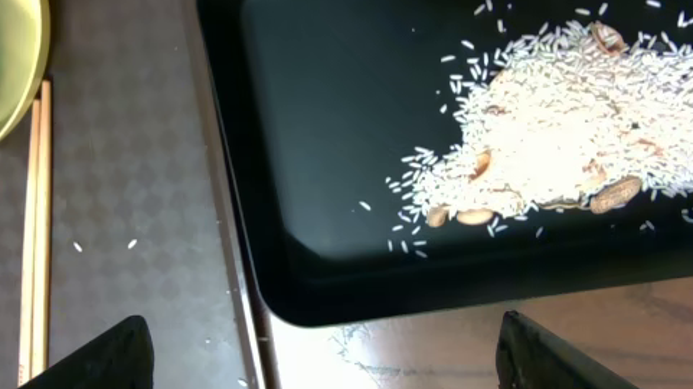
Are the camera and pixel (137, 166) more than 0.1 m apart? Write 1 for yes and 0 for no.
1
Find a black tray and give the pixel.
(320, 143)
How far is pixel (333, 310) from me, looking through this camera? No need to be exact.
Approximately 0.25 m.
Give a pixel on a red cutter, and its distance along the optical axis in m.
No red cutter in view, so I can't say.
